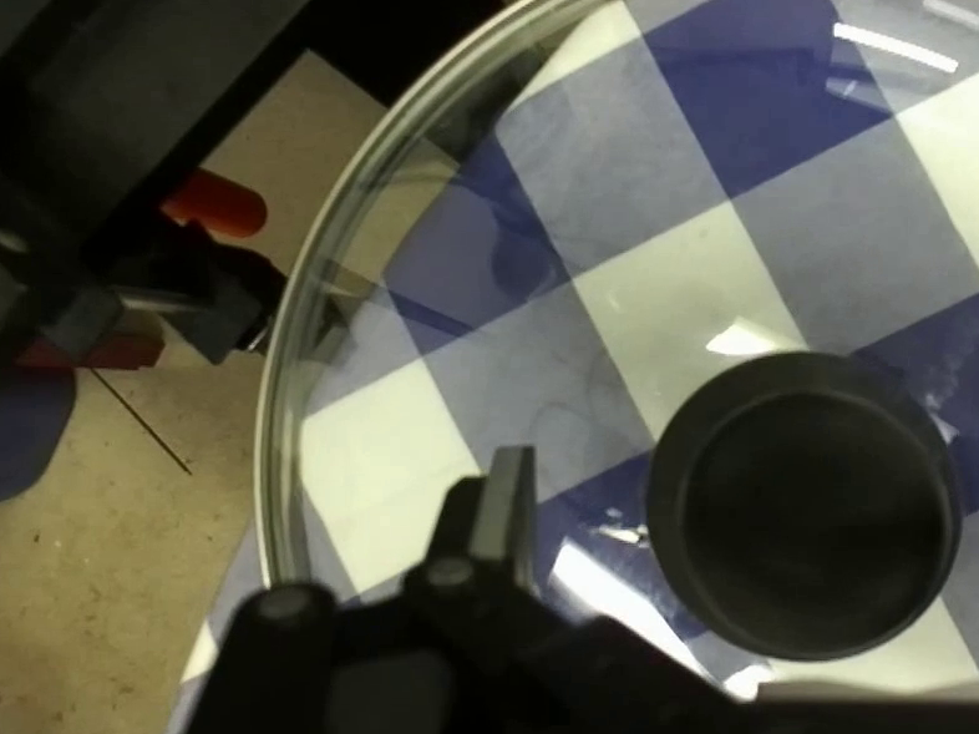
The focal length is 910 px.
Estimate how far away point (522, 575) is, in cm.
12.9
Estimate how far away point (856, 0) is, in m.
0.206
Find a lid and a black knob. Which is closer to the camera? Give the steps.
Lid: at (866, 147), depth: about 20.7 cm
Black knob: at (805, 515), depth: about 16.2 cm
Compare the depths: 16.2 < 20.7
Closer: black knob
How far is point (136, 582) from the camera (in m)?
1.074
